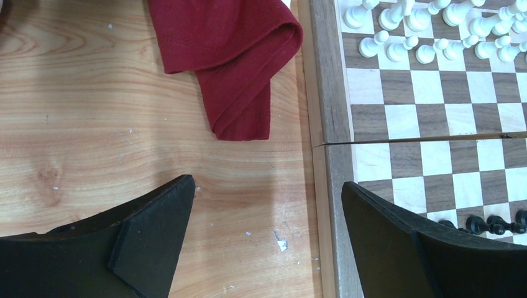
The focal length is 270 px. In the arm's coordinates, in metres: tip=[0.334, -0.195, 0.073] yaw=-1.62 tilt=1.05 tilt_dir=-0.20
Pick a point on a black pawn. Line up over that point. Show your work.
Black pawn: pixel (476, 225)
Spot straight below the gripper: (247, 187)
Gap right in the picture ≈ 0.188 m
Gap up in the picture ≈ -0.029 m
Picture right, in the arm's axes = (cos(yaw), sin(yaw)) = (cos(-1.62), sin(-1.62)) = (-0.049, -0.999)
Picture up, in the arm's axes = (-sin(yaw), cos(yaw)) = (0.999, -0.049)
Move = gap right * picture right + gap up * picture up = 0.188 * (-0.049, -0.999) + (-0.029) * (0.999, -0.049) = (-0.038, -0.186) m
Target = tip + move = (0.334, -0.195) + (-0.038, -0.186) = (0.296, -0.381) m
Length of the move = sqrt((-0.038)^2 + (-0.186)^2) = 0.190 m
Lined up already (within 0.02 m)? 0.190 >= 0.02, so no
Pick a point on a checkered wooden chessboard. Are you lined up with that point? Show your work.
Checkered wooden chessboard: pixel (449, 179)
Spot straight below the gripper: (247, 187)
Gap right in the picture ≈ 0.166 m
Gap up in the picture ≈ 0.008 m
Picture right, in the arm's axes = (cos(yaw), sin(yaw)) = (cos(-1.62), sin(-1.62)) = (-0.049, -0.999)
Picture up, in the arm's axes = (-sin(yaw), cos(yaw)) = (0.999, -0.049)
Move = gap right * picture right + gap up * picture up = 0.166 * (-0.049, -0.999) + 0.008 * (0.999, -0.049) = (0.000, -0.166) m
Target = tip + move = (0.334, -0.195) + (0.000, -0.166) = (0.334, -0.361) m
Length of the move = sqrt(0.000^2 + (-0.166)^2) = 0.166 m
Lined up (within 0.02 m)? 0.166 >= 0.02, so no
